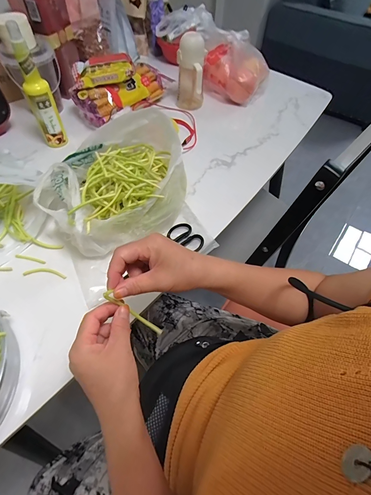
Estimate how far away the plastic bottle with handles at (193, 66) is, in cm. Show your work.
Edge pixels: (193, 31), (187, 110)
True span ≈ 20.8 cm
Apparent span = √((193 − 187)² + (110 − 31)²) = 79 px
Focal length ≈ 280 px
Depth = focal length × true span / apparent span = 280 × 20.8 / 79 = 73.7 cm
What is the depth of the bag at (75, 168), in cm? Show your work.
Edge pixels: (61, 232), (179, 135)
True span ≈ 28.6 cm
Apparent span = √((179 − 61)² + (232 − 135)²) = 153 px
Depth = focal length × true span / apparent span = 280 × 28.6 / 153 = 52.3 cm
